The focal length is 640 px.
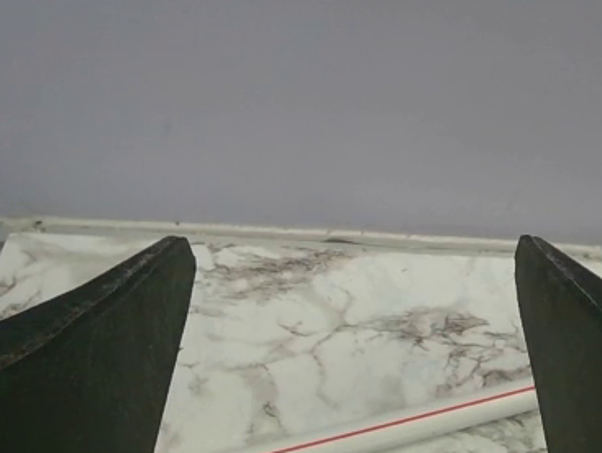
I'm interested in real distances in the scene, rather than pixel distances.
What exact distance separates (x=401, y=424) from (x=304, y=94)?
0.26 m

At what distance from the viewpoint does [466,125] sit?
49.4 centimetres

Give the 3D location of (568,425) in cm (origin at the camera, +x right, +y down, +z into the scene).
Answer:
(4.5, 3.4, 10.7)

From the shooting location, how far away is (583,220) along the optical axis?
582mm

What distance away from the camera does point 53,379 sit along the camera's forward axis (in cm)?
9.2

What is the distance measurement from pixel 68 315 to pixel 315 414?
44.1cm

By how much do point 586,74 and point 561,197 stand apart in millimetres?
147

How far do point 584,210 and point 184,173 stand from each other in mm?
364

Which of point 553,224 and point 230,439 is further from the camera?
point 553,224

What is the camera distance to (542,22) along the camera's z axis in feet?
1.34

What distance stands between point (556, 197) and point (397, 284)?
0.540 feet

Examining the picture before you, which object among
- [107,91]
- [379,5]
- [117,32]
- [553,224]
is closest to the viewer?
[379,5]

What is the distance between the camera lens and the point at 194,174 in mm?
572

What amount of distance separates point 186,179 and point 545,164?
0.31m

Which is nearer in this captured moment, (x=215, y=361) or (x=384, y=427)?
(x=384, y=427)

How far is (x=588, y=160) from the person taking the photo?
0.51 metres

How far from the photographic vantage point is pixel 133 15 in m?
0.44

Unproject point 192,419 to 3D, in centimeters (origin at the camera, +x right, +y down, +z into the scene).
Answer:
(-8.1, 14.6, 51.8)

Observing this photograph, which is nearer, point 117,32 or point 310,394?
point 117,32

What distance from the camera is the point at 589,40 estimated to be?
41.5cm

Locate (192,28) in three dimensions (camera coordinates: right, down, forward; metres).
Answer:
(-0.074, -0.136, 0.444)

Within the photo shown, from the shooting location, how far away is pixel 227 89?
487 mm

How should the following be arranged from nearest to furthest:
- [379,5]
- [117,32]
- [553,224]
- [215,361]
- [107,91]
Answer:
[379,5] < [117,32] < [107,91] < [215,361] < [553,224]
